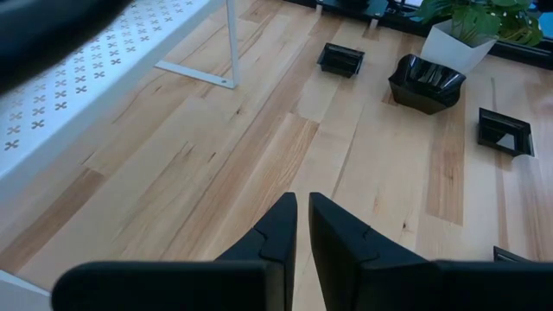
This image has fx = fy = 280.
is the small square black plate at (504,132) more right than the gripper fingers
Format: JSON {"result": true}
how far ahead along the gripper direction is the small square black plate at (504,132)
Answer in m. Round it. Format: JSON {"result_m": 0.25}
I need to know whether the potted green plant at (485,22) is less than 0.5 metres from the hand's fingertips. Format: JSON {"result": true}
